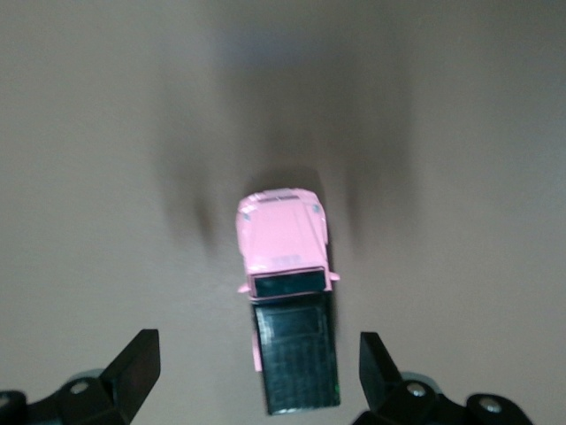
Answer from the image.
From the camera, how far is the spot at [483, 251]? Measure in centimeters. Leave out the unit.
23.6

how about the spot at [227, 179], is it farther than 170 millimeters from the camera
Yes

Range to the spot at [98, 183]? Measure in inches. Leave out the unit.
8.5

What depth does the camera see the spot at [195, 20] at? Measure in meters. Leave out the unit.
0.200

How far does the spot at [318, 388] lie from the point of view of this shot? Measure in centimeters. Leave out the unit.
19.3

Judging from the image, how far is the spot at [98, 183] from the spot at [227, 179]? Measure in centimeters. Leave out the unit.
8.2

